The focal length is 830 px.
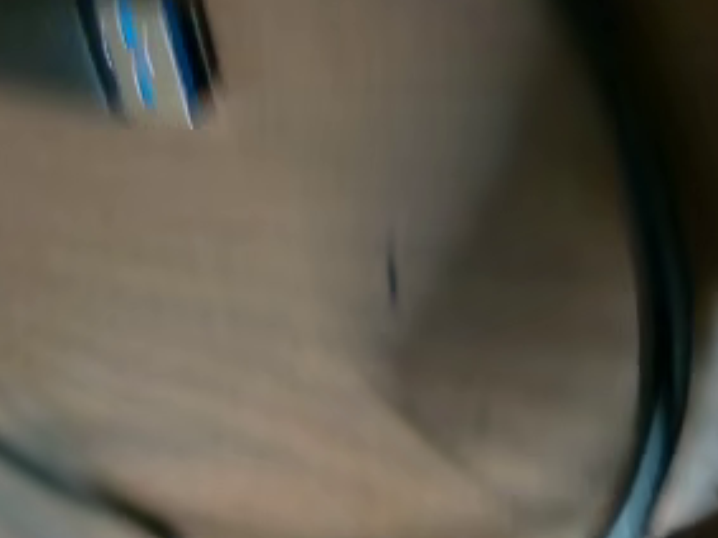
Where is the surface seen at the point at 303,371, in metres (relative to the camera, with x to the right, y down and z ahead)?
(-0.008, 0.014, 0.115)

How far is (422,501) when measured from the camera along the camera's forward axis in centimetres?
11.3

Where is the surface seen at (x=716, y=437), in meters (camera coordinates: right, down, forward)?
(0.035, 0.016, 0.076)

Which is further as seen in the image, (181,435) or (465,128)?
(181,435)

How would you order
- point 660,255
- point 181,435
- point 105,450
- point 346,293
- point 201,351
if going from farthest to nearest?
point 105,450 > point 181,435 > point 201,351 > point 346,293 > point 660,255

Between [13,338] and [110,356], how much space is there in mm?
36

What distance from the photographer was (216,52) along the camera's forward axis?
0.094 meters

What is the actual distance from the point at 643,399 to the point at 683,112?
1.18 inches

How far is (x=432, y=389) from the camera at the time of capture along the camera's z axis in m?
0.099

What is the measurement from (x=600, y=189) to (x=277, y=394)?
0.066m

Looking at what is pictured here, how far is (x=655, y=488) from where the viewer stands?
84mm

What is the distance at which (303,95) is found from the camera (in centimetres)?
8.9

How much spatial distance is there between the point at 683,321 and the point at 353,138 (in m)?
0.038

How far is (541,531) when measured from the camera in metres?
0.100

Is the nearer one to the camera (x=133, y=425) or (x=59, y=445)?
(x=133, y=425)

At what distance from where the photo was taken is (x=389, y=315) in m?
0.098

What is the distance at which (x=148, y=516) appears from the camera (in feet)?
0.602

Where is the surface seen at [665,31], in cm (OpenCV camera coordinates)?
(2.3, -1.8, 6.1)

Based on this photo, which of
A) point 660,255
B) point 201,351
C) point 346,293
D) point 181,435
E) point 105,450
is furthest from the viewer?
point 105,450

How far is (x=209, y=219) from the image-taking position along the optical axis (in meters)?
0.111

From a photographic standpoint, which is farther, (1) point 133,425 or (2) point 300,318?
(1) point 133,425
